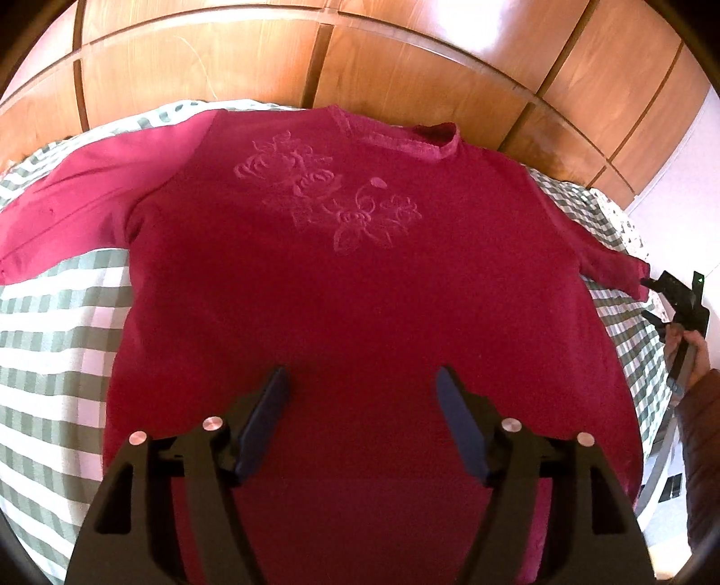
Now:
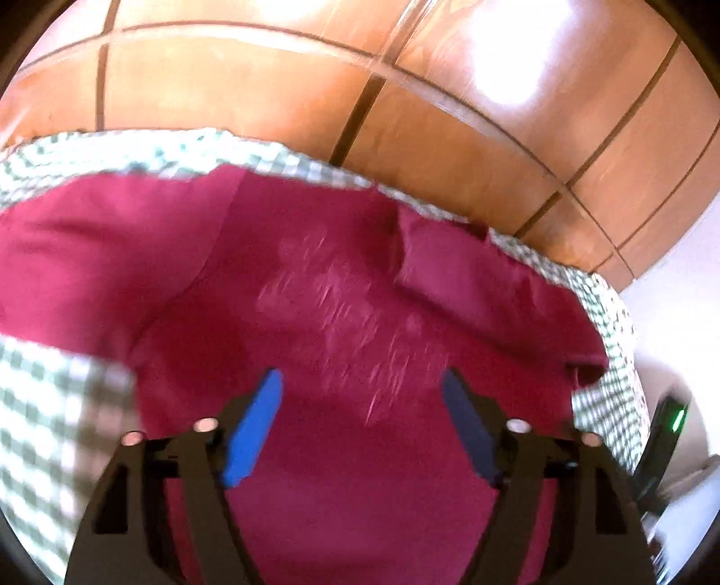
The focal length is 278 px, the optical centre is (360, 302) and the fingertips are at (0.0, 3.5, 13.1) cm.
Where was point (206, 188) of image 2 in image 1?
[184, 128]
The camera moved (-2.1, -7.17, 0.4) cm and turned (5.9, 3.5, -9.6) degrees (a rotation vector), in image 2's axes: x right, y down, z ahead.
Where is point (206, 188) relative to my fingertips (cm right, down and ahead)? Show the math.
Same point in image 1: (184, 128)
Lens distortion: too large to triangulate
Estimated depth ≈ 17.0 cm
Right of the camera ≈ -11.4 cm
Down from the camera ≈ -8.4 cm
Offset = (right, down, depth) - fingertips = (-11.4, -8.4, 17.0) - (0.0, 3.5, 13.1) = (-11.4, -11.9, 3.9) cm
Would the fingertips close on that exact spot? no
